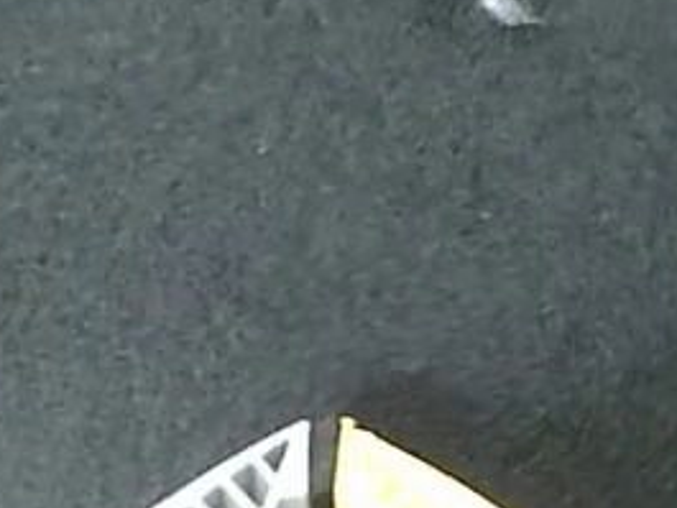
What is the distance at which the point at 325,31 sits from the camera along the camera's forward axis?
138 millimetres

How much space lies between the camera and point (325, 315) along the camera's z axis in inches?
5.34

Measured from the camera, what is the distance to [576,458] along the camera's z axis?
0.132 meters

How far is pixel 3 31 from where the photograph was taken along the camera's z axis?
0.463 feet

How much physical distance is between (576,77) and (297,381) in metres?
0.048

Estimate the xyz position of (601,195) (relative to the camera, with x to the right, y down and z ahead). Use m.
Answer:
(0.031, -0.007, 0.134)

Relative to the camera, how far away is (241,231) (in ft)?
0.450

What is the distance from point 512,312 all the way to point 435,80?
0.094ft

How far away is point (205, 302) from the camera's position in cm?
13.7

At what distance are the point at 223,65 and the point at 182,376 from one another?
0.122ft

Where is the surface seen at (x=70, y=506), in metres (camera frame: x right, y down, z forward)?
(-0.031, 0.029, 0.136)

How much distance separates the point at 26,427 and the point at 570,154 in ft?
0.234

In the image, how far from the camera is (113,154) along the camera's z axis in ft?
0.456

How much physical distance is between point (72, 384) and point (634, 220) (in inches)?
2.69

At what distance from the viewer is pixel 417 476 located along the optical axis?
0.113 meters

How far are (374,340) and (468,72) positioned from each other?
33 millimetres

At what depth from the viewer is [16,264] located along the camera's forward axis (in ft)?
0.456

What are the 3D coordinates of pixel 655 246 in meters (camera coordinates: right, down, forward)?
(0.037, -0.001, 0.133)
